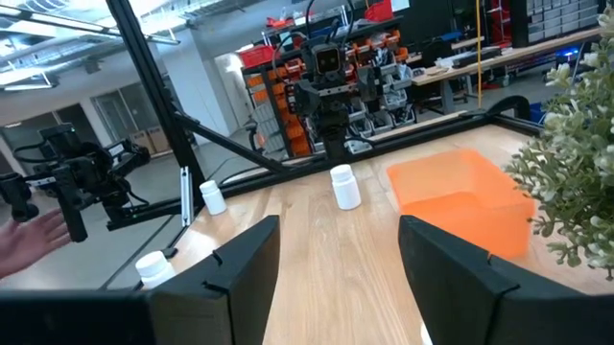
distance from the surface at (305, 216) to the surface at (493, 75) is roughly 361.9 centimeters
The picture puts the surface at (305, 216) at a depth of 54.0 centimeters.
From the lens, the surface at (241, 288) is about 6.4 centimeters away.
Relative to the camera, the surface at (39, 299) sits at a depth of 3.4 centimeters.
A string stretched from the surface at (27, 96) to the surface at (241, 288) would measure 579.9 centimeters.
